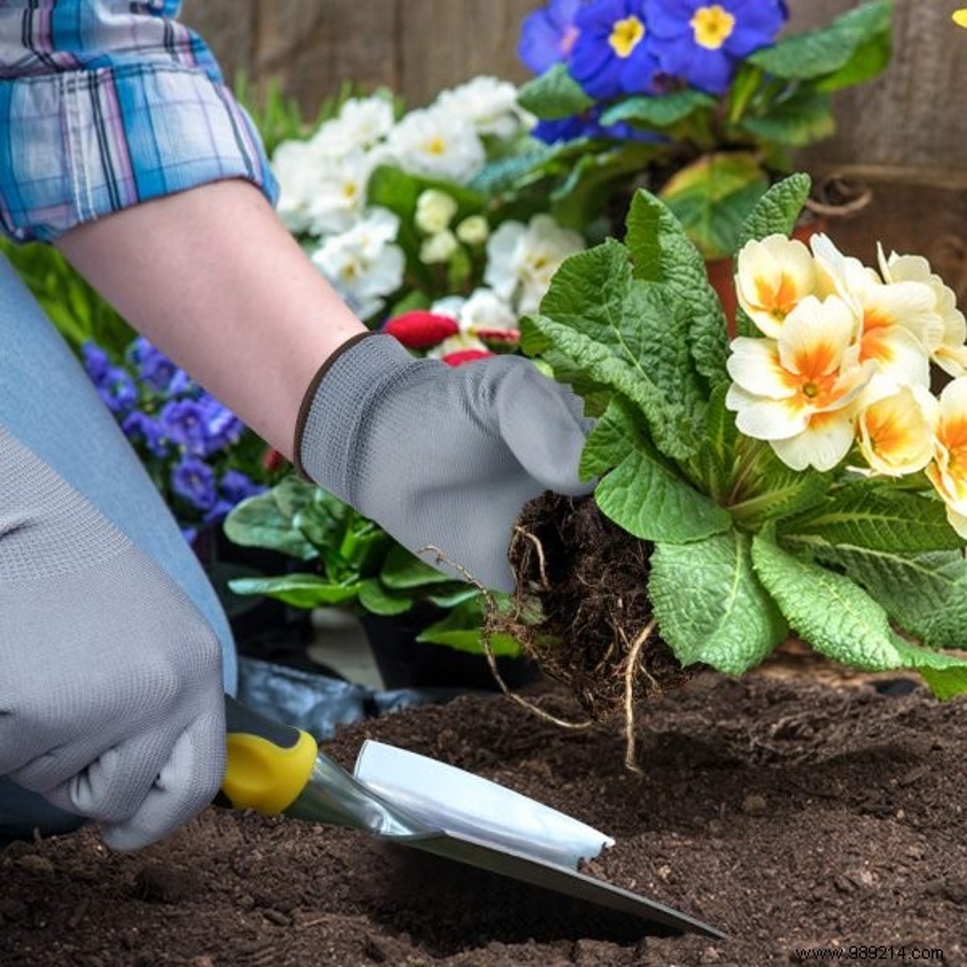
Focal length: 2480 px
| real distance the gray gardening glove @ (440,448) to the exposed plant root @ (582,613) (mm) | 97 |
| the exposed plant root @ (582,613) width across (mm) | 79 |
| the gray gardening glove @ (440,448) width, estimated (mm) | 87 |
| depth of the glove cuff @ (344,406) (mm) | 1148 |
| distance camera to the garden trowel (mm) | 1101 |
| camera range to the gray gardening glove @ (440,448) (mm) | 1113 |
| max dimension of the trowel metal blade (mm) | 149 |
